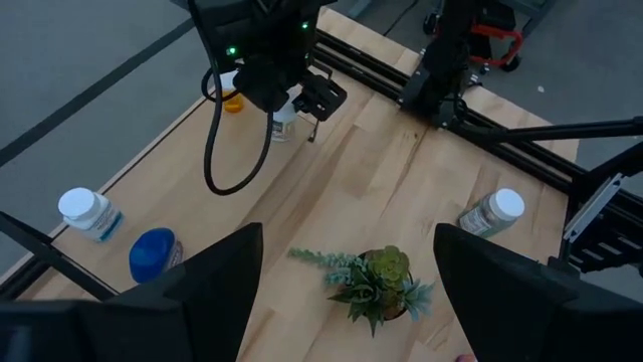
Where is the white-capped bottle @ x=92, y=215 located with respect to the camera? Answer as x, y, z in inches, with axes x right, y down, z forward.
(-11.4, 1.6, 15.9)

